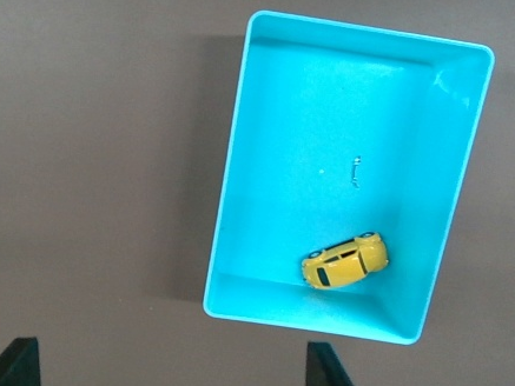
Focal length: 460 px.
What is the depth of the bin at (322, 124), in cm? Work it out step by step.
Physical size ≈ 25.9 cm
Edge pixels: (226, 161), (458, 198)
Size in pixels = √((458 - 226)² + (198 - 161)²) = 235 px
Depth = focal length × physical size / size in pixels = 460 × 25.9 / 235 = 50.7 cm
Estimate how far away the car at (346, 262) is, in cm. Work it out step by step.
Physical size ≈ 10.7 cm
Edge pixels: (304, 279), (386, 248)
Size in pixels = √((386 - 304)² + (279 - 248)²) = 88 px
Depth = focal length × physical size / size in pixels = 460 × 10.7 / 88 = 55.9 cm
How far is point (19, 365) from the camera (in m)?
0.13
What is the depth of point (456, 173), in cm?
47.5
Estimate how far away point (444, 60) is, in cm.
51.1
